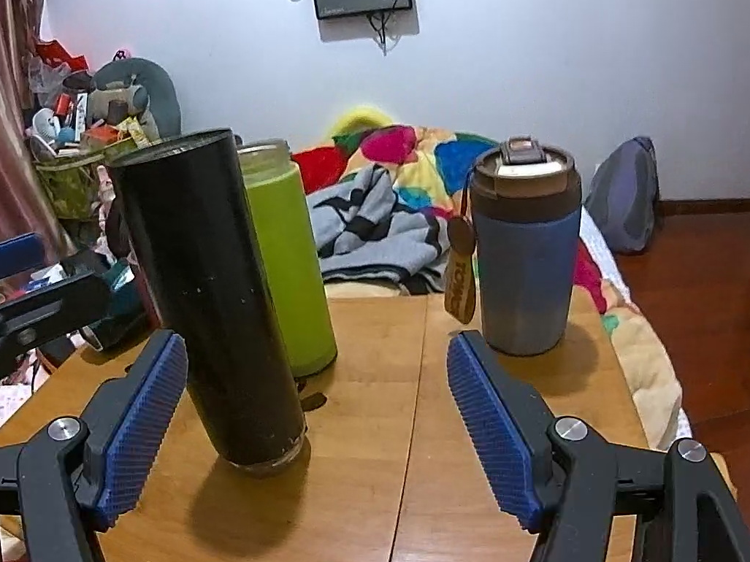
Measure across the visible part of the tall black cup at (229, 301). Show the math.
Actual span ≈ 5.7 cm
Endpoints: (161, 319), (269, 292)
Span in pixels = sqrt((269 - 161)^2 + (319 - 292)^2) = 111 px
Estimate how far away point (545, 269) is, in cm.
27.9
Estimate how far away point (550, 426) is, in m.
0.075
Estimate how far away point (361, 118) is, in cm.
193.0
